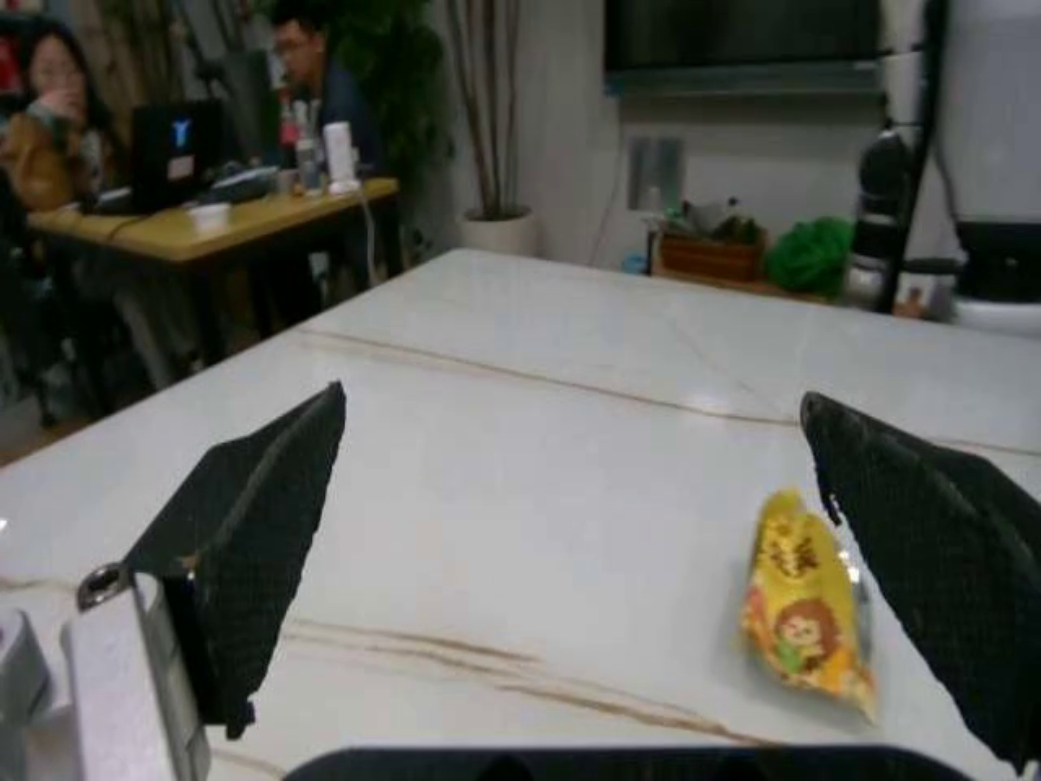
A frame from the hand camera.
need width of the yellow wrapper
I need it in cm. 6.3 centimeters
